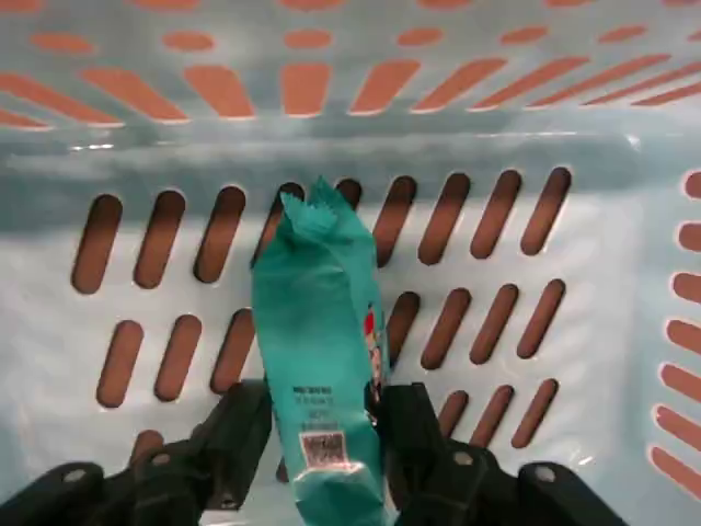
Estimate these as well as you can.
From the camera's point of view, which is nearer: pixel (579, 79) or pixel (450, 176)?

Pixel (579, 79)

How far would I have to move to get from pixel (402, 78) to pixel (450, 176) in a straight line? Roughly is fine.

Around 7 cm

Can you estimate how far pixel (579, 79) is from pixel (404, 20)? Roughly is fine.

Around 7 cm

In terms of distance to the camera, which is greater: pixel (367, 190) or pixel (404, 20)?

Pixel (367, 190)

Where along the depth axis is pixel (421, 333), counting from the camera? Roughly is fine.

Around 18 cm

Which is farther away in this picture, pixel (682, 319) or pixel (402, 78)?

Pixel (682, 319)

